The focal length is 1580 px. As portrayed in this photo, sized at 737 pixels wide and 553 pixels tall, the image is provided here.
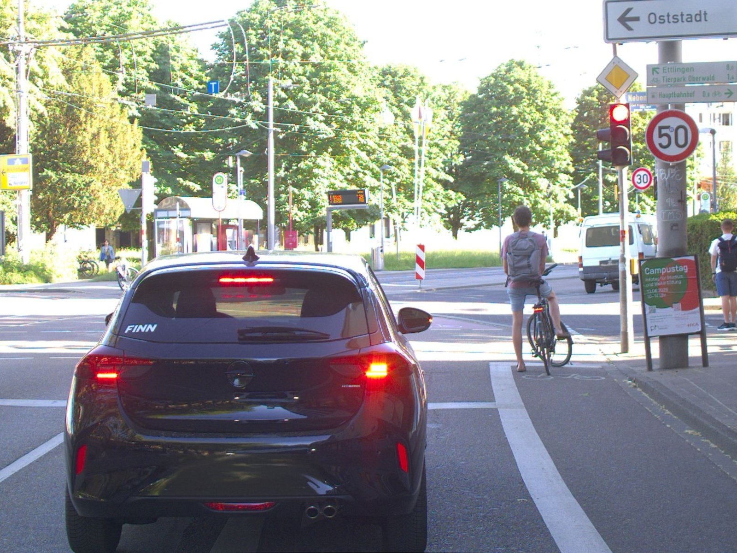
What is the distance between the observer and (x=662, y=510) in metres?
8.90

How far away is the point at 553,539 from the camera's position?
8.15 metres

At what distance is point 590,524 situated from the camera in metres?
8.48

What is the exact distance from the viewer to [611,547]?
7.84 metres

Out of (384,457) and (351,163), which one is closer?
(384,457)

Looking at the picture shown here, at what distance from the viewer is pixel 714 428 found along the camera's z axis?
40.1 feet

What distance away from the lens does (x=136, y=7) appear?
75820 millimetres

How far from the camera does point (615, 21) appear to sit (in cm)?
1724

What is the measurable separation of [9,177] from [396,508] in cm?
5532

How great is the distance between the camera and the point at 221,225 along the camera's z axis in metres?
62.9

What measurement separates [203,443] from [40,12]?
56.8 meters

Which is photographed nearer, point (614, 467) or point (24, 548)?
point (24, 548)

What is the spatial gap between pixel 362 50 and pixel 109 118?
17.1 meters

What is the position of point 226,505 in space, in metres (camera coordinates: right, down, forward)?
(-0.62, 0.99, 6.88)

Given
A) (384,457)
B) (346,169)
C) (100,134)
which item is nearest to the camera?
(384,457)

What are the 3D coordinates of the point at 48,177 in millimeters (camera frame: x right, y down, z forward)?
(-11124, -3420, 54636)

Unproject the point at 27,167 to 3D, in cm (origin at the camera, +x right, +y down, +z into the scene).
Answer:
(-1203, -384, 5554)

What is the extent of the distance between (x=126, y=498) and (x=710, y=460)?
5.24m

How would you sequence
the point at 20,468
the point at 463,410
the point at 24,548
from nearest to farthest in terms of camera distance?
1. the point at 24,548
2. the point at 20,468
3. the point at 463,410

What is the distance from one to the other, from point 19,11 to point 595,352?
4306cm

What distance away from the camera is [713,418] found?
41.1ft

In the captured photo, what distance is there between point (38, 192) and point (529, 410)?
43.7 metres

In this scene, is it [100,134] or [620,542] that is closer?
[620,542]
